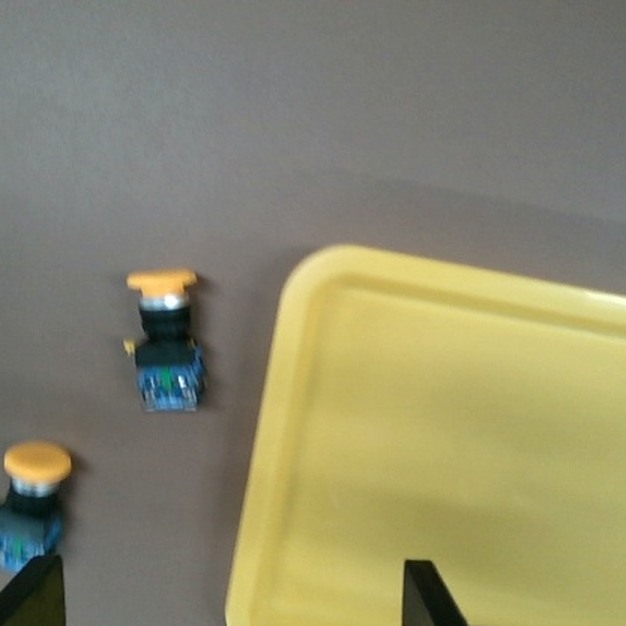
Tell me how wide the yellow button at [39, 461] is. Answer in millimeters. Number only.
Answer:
38
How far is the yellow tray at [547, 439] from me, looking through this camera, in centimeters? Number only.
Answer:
35.0
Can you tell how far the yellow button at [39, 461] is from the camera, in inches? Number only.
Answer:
14.0
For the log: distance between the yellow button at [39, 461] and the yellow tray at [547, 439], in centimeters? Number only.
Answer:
31.0
